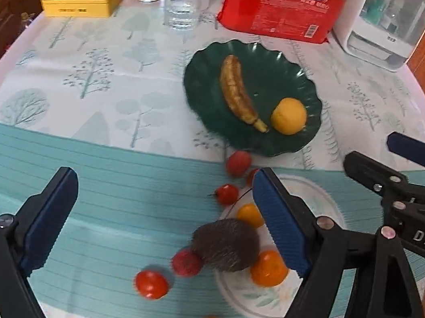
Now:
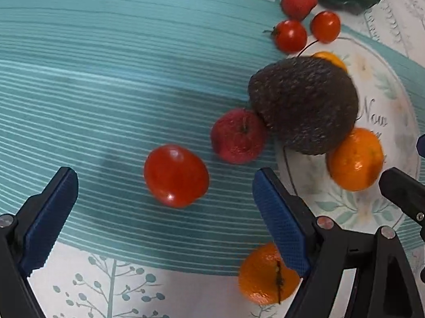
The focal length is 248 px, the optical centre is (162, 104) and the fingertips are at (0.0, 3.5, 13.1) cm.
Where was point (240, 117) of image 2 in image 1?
[188, 253]
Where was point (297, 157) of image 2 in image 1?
[227, 273]
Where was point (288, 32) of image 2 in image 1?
[225, 194]
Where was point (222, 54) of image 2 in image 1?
[179, 211]
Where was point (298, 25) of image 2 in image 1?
[233, 186]
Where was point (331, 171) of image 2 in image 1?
[252, 275]
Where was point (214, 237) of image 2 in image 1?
[175, 314]
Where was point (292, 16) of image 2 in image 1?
[233, 174]
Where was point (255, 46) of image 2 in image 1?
[203, 203]
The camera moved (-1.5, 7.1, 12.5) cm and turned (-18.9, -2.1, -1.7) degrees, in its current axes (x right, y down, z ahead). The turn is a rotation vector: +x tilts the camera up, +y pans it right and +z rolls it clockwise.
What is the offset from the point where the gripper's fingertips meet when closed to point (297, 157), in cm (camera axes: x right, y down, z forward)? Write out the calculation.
Same point in image 1: (227, 273)
Lens distortion: large, but it mostly cancels out here
With the camera's turn undone = (227, 273) rotated by (18.9, 2.1, 1.7) degrees = (223, 175)
Parallax in x = 223 − 297 = -74 px
Pixels from centre = 223 − 162 = 61 px
Depth = (focal length × move right − pixels from centre × move ahead) / parallax = (248 × (-1.5) − 61 × 12.5) / (-74) = (-372 − 762.5) / (-74) = -1134.5 / (-74) = 15.3 cm
Right of the camera ≈ 9.5 cm
Down from the camera ≈ 3.7 cm
From the fingertips = (right, down, depth) − fingertips = (9.5, 3.7, 15.3) − (0.0, 3.5, 13.1) = (9.5, 0.2, 2.2) cm
Would the fingertips close on that exact spot? no
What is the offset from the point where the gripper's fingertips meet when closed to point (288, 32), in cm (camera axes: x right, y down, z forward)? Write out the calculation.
Same point in image 1: (225, 194)
Lens distortion: too large to triangulate
Depth ≈ 16.6 cm
Right of the camera ≈ 9.7 cm
Down from the camera ≈ -5.5 cm
From the fingertips = (right, down, depth) − fingertips = (9.7, -5.5, 16.6) − (0.0, 3.5, 13.1) = (9.7, -9.0, 3.5) cm
Would the fingertips close on that exact spot? no
